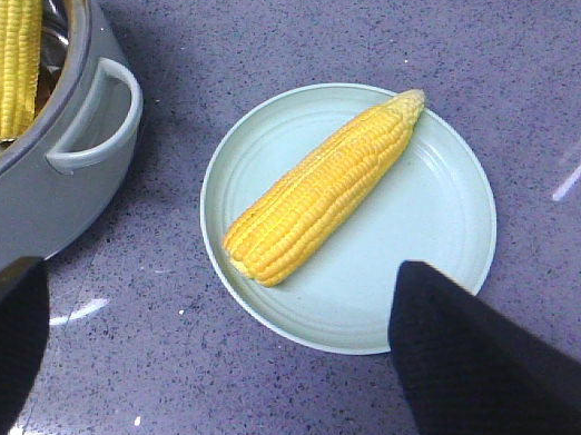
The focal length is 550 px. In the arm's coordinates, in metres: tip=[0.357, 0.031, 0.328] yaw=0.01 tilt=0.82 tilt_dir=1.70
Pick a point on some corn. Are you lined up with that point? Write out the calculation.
Corn: at (277, 234)
Spot straight below the gripper: (264, 384)
Offset right in the image ≈ 0.012 m
Offset up in the image ≈ 0.086 m
Image right, in the arm's axes = (cos(yaw), sin(yaw)) = (cos(0.01), sin(0.01)) = (1.000, 0.010)
Image up, in the arm's axes = (-sin(yaw), cos(yaw)) = (-0.010, 1.000)
Move = offset right · image right + offset up · image up = 0.012 · (1.000, 0.010) + 0.086 · (-0.010, 1.000) = (0.011, 0.086) m
Target = tip + move = (0.357, 0.031) + (0.011, 0.086) = (0.368, 0.117) m
Length of the move = √(0.011² + 0.086²) = 0.087 m
Lined up (within 0.02 m)? 0.087 ≥ 0.02, so no
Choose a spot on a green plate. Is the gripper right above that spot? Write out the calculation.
Green plate: at (429, 213)
Spot straight below the gripper: (264, 384)
Offset right in the image ≈ 0.117 m
Offset up in the image ≈ 0.112 m
Image right, in the arm's axes = (cos(yaw), sin(yaw)) = (cos(0.01), sin(0.01)) = (1.000, 0.010)
Image up, in the arm's axes = (-sin(yaw), cos(yaw)) = (-0.010, 1.000)
Move = offset right · image right + offset up · image up = 0.117 · (1.000, 0.010) + 0.112 · (-0.010, 1.000) = (0.116, 0.113) m
Target = tip + move = (0.357, 0.031) + (0.116, 0.113) = (0.473, 0.144) m
Length of the move = √(0.116² + 0.113²) = 0.162 m
Lined up (within 0.02 m)? 0.162 ≥ 0.02, so no
